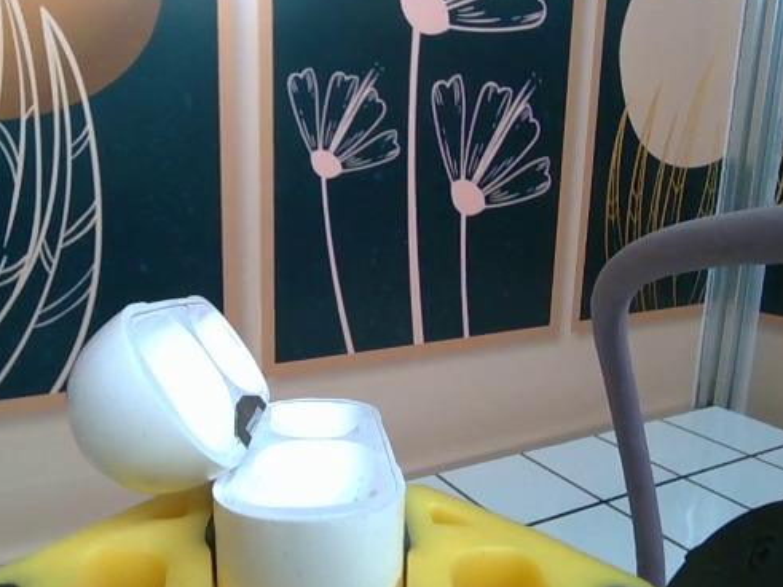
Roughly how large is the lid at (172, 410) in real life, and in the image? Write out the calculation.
Real size: about 2.3 cm
Opposite edges: (107, 323), (220, 474)
Size in pixels = sqrt((220 - 107)^2 + (474 - 323)^2) = 189 px
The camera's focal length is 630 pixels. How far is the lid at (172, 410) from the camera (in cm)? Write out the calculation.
Distance = focal length * real size / size in pixels = 630 * 2.3 / 189 = 7.7 cm
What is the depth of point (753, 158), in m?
0.713
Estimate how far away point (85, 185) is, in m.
0.445
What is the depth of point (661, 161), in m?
0.684
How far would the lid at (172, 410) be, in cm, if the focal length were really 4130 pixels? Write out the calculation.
Distance = focal length * real size / size in pixels = 4130 * 2.3 / 189 = 50.3 cm
